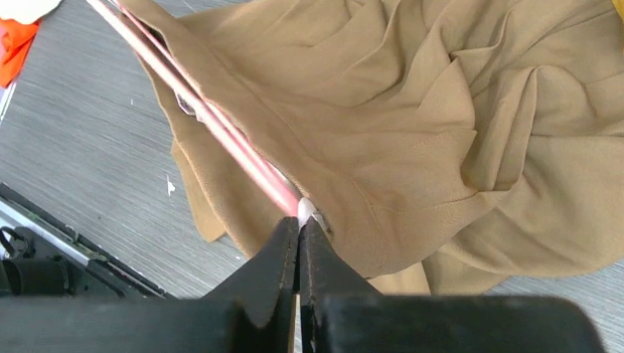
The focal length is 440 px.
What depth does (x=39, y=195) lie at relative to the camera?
0.546 metres

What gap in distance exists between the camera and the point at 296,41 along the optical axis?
0.399 m

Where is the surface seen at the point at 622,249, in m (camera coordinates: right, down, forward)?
(0.204, 0.048, 0.286)

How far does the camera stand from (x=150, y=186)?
0.478m

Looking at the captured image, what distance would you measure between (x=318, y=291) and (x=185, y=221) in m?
0.392

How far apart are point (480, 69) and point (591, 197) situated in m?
0.122

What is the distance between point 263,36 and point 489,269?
10.84 inches

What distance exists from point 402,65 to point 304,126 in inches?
3.92

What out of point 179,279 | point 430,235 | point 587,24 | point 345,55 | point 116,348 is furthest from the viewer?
point 179,279

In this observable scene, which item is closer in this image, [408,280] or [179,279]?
[408,280]

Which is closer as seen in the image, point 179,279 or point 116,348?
point 116,348

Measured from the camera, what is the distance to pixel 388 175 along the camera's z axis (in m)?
0.312

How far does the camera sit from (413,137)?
1.083ft

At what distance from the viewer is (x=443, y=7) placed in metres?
0.369

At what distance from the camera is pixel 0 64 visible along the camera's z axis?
626mm

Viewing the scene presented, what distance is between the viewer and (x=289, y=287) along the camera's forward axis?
92 millimetres

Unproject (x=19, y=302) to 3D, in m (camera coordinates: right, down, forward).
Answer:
(-0.023, 0.010, 0.034)

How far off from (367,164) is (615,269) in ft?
0.617

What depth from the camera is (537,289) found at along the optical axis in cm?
32.0

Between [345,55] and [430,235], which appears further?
[345,55]

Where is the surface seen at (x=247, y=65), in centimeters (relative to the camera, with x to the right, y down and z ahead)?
(-5.9, -10.1, 39.5)

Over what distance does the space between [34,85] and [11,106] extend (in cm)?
5.0

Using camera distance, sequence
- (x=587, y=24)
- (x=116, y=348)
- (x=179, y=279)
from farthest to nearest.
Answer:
(x=179, y=279)
(x=587, y=24)
(x=116, y=348)
